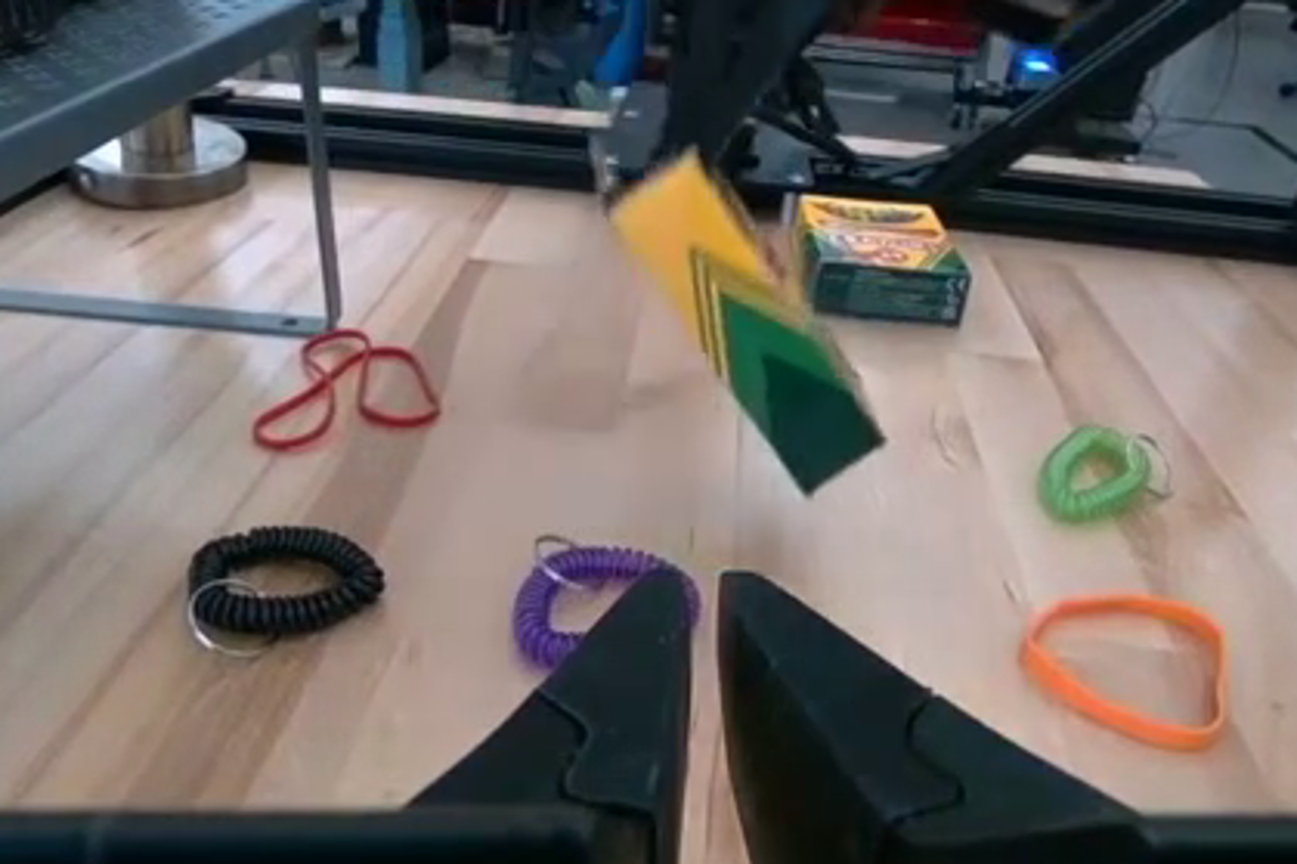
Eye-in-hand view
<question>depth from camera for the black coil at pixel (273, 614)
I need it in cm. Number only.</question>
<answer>27.4</answer>
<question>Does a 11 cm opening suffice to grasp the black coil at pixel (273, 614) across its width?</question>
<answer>yes</answer>
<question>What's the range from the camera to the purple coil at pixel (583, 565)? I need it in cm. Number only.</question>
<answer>30.4</answer>
